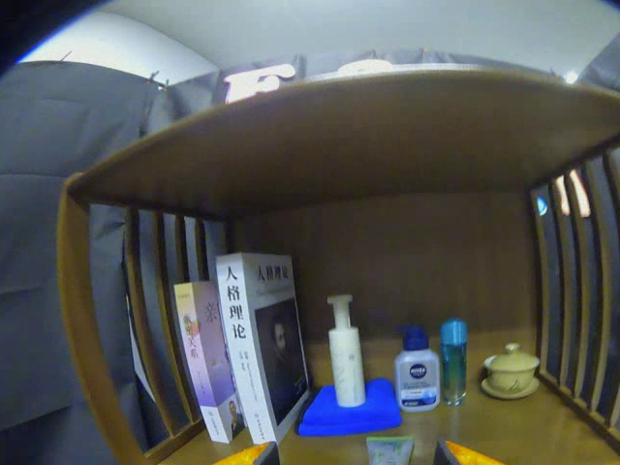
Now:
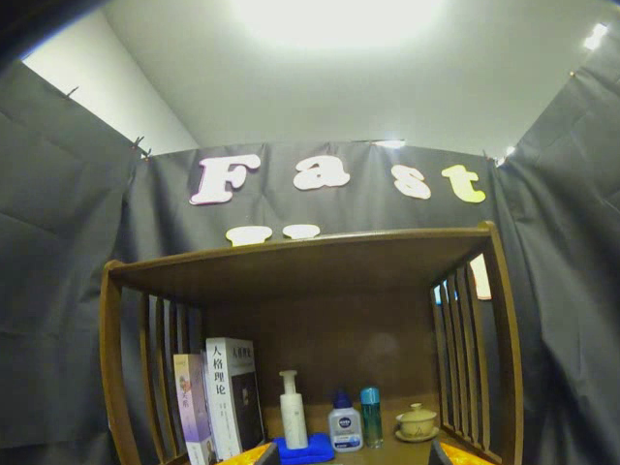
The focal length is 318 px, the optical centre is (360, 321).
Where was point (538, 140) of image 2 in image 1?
[613, 64]
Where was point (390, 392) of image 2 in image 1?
[479, 327]
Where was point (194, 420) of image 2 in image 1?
[207, 377]
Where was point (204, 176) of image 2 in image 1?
[231, 91]
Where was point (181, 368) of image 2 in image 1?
[185, 303]
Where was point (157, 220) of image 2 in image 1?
hidden
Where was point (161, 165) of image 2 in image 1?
[181, 90]
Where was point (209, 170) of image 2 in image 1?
[236, 84]
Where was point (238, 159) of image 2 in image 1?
[269, 70]
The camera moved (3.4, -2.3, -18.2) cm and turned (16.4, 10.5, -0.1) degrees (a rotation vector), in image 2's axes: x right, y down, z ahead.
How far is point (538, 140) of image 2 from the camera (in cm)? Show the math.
In image 1: (613, 64)
Lens distortion: too large to triangulate
Depth ≈ 109.3 cm
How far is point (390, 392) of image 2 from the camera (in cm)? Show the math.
In image 1: (479, 327)
Lens distortion: too large to triangulate
Depth ≈ 68.8 cm
